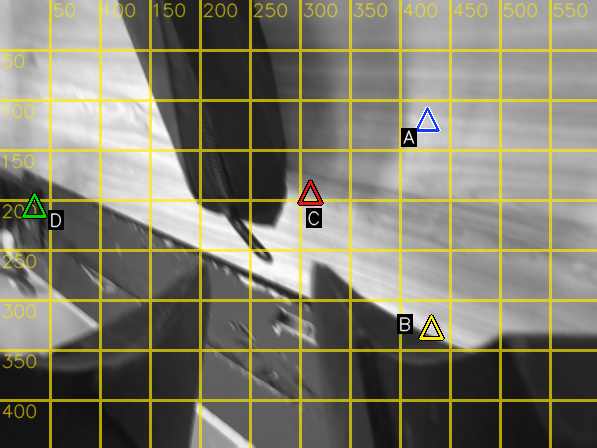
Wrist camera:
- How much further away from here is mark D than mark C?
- 187 mm, approximately.
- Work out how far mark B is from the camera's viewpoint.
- Estimated at 184 mm.
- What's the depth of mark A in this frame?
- Somewhere near 166 mm.
